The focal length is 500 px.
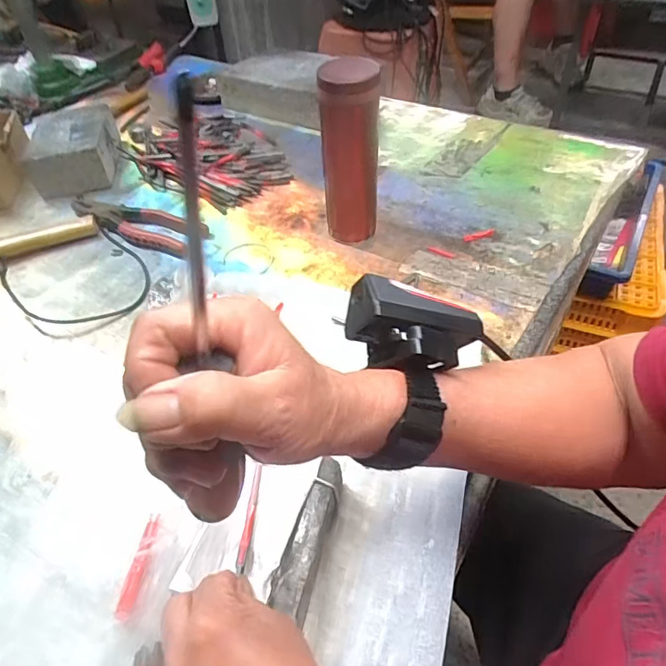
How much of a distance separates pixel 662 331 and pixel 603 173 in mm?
490

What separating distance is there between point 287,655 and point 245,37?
201.2 centimetres

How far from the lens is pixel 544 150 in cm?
71.1

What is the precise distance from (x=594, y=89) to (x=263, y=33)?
1.490 metres

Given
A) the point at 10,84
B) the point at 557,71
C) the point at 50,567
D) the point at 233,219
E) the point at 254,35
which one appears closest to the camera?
the point at 50,567

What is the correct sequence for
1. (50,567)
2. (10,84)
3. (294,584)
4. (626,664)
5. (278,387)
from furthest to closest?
(10,84)
(50,567)
(294,584)
(626,664)
(278,387)

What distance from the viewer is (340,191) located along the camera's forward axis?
558mm

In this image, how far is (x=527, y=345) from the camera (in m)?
0.454

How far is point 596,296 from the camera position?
910 millimetres

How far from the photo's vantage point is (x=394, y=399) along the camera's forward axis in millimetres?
233

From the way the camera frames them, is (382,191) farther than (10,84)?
No

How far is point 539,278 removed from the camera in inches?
20.91

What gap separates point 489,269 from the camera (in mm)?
547

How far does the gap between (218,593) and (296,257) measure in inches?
15.60

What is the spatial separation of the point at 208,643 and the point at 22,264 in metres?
0.535

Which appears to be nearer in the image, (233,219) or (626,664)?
(626,664)

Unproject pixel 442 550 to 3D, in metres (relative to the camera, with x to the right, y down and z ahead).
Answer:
(0.074, 0.148, 0.337)

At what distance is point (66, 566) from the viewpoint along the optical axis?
13.63 inches

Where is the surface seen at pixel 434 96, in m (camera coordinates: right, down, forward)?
(0.359, -0.839, 1.758)

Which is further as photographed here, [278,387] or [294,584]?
[294,584]

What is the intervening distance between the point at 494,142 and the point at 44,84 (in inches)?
33.70

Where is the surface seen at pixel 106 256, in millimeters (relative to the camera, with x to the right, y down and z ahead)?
(-276, -93, 605)

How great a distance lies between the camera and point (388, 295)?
250 mm
